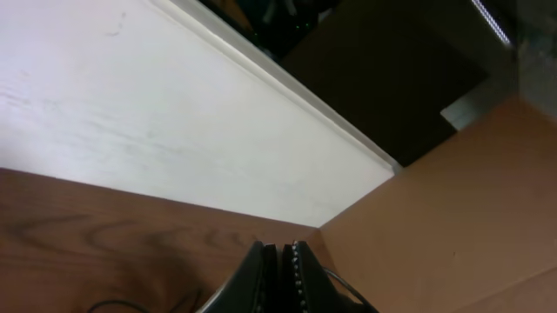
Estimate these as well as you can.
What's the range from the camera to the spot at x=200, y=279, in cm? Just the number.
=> 57.0
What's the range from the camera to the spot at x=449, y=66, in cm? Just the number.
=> 95.2
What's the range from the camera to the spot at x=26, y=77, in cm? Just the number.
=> 35.0
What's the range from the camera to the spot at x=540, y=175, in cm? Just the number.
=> 72.0
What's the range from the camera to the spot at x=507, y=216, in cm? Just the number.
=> 74.1
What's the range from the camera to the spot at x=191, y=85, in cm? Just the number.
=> 44.0
